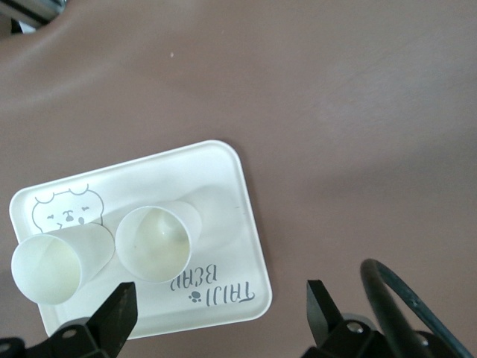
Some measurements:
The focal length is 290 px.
Seen from the wrist camera, if the cup were carried over to a box held by the gripper, which way would the cup move, left or right?
=> right
A crop window starts centred on the image; to move it farther from the cup, should it slide right or left?
=> right
